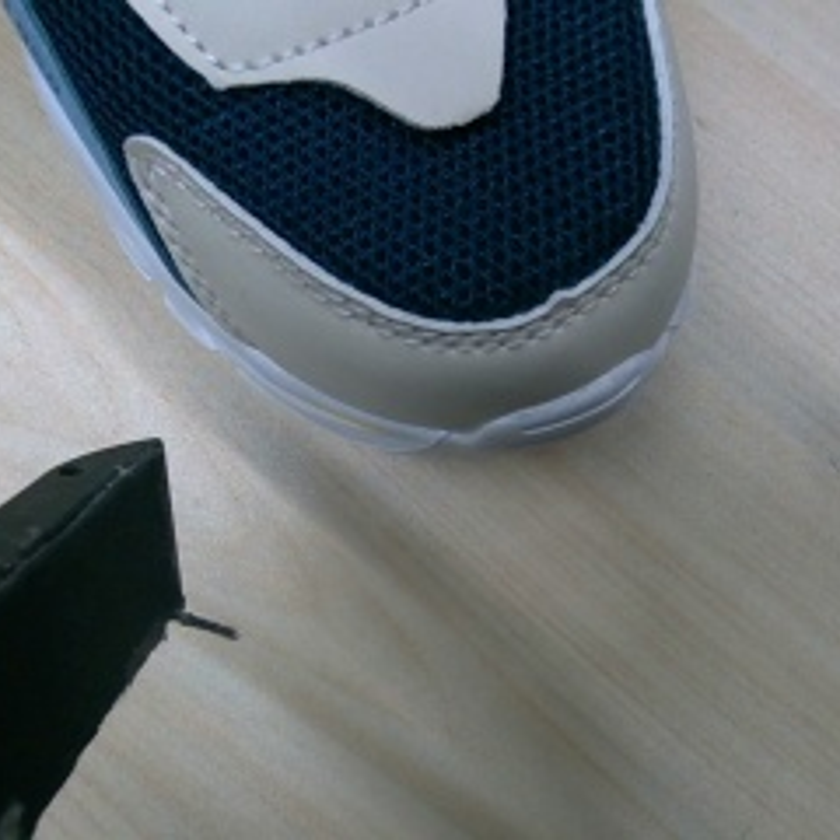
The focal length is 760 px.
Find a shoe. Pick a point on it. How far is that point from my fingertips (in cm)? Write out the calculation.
Where the fingertips would meet: pixel (528, 463), depth ≈ 11.2 cm
Shoe: pixel (393, 169), depth ≈ 8.9 cm
Ahead = object depth − fingertip depth = 8.9 − 11.2 = -2.3 cm
Right of the fingertips ≈ -1.7 cm
Down from the fingertips ≈ -3.6 cm
Straight-line distance = √(ahead² + right² + down²) = √((-2.3)² + (-1.7)² + (-3.6)²) = 4.6 cm
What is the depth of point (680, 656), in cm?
13.1
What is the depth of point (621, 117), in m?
0.089
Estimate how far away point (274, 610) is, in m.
0.131
